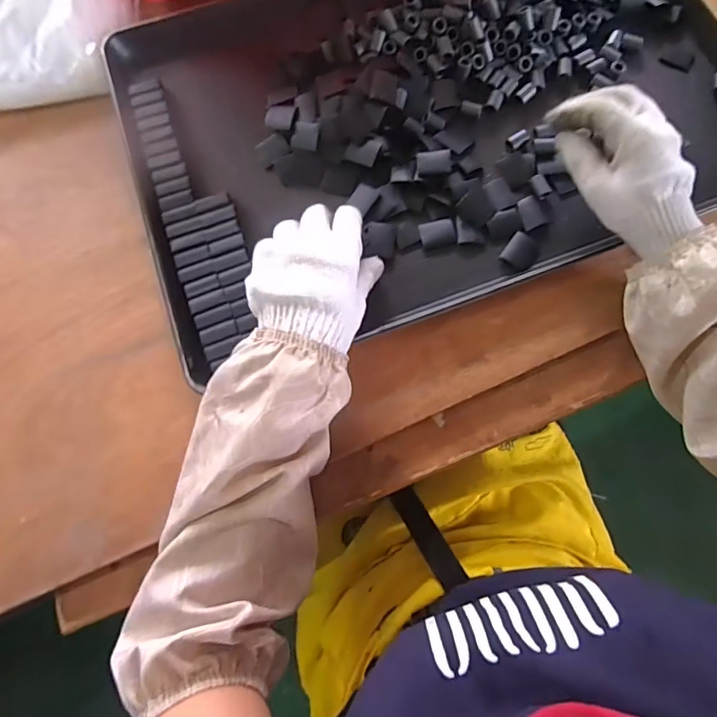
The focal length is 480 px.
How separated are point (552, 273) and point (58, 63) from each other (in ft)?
1.74

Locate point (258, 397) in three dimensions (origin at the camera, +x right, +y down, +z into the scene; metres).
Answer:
(-0.063, 0.024, 0.311)

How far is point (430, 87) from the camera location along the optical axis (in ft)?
1.47

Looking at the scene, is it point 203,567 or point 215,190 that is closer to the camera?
point 203,567

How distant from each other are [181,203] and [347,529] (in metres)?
0.38

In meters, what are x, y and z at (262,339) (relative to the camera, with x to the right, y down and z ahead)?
(-0.064, -0.014, 0.328)

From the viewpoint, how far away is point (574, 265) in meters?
0.40

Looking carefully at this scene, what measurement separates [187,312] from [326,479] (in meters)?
0.19

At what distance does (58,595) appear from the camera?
1.366 feet

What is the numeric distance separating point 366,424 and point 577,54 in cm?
42.6

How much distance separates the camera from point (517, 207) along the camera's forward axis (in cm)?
42.6

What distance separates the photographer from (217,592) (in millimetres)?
313

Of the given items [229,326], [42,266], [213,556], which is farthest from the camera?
[42,266]

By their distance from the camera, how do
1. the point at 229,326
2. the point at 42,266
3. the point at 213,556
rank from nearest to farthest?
1. the point at 213,556
2. the point at 229,326
3. the point at 42,266

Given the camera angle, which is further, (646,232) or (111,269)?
(111,269)

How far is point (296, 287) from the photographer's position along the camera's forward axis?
0.33m

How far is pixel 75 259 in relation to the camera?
1.508 ft

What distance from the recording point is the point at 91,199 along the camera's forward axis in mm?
469

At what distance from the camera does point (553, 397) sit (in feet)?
1.35

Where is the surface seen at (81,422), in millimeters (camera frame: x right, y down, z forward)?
(-233, 51, 425)

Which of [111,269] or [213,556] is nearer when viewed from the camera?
[213,556]

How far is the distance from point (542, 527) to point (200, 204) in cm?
44.2

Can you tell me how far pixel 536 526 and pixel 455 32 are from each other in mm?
490
